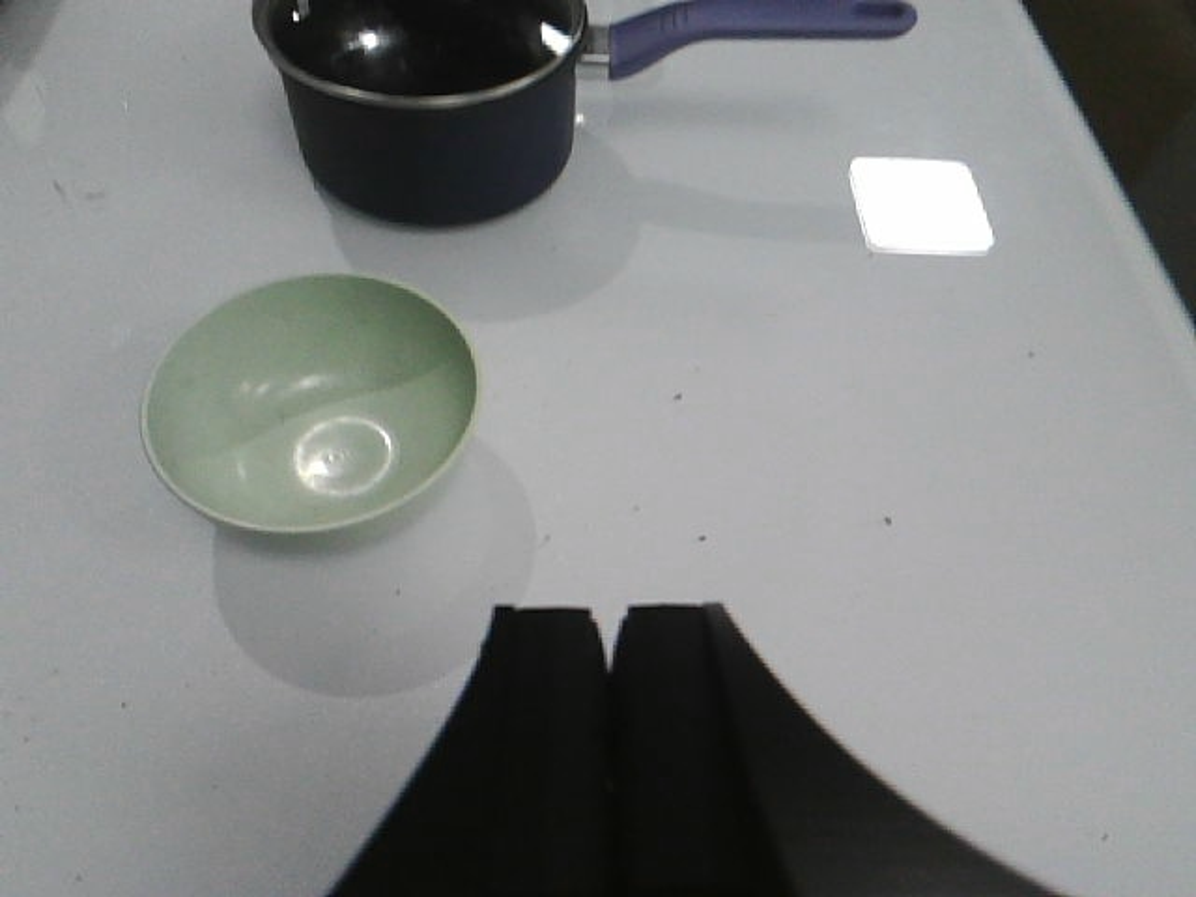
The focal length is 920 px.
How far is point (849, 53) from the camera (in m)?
0.650
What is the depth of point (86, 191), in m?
0.519
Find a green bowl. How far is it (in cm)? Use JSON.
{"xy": [313, 400], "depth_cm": 45.3}
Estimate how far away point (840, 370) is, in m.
0.482
